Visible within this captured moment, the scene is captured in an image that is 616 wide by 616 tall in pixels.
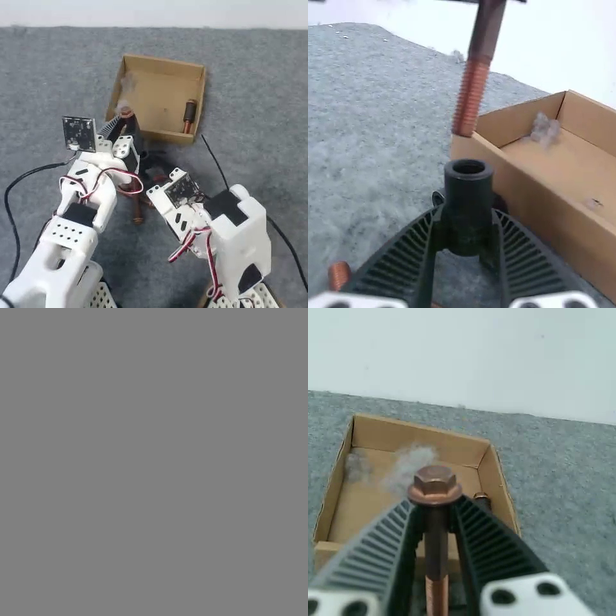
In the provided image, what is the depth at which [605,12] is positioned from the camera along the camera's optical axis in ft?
1.108

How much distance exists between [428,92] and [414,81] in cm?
3.8

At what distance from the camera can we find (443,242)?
4.63 inches

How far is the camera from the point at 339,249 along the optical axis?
162 millimetres

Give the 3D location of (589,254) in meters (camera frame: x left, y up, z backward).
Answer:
(-0.068, -0.054, -0.150)

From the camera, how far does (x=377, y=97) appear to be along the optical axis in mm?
324

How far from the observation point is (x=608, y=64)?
0.357 meters

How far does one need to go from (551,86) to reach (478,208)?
355 mm

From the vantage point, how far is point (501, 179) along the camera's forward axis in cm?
18.4

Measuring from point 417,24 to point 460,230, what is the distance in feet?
1.710

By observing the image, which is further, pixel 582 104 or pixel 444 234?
pixel 582 104

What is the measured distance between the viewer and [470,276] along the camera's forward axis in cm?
15.8

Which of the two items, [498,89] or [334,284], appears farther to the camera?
[498,89]

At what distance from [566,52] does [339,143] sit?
310mm

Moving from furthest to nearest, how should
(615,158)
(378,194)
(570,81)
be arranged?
(570,81)
(615,158)
(378,194)

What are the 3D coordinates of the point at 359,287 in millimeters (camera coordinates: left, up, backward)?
(27, -35, -80)

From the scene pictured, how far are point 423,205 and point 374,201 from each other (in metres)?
0.031

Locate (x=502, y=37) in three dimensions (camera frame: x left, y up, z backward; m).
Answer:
(-0.063, 0.180, -0.441)

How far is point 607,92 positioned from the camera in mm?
370

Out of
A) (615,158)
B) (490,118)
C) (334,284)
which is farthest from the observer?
(615,158)

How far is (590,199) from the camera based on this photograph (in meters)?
0.218

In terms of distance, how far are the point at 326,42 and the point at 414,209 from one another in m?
0.384

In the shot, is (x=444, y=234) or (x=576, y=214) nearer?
(x=444, y=234)
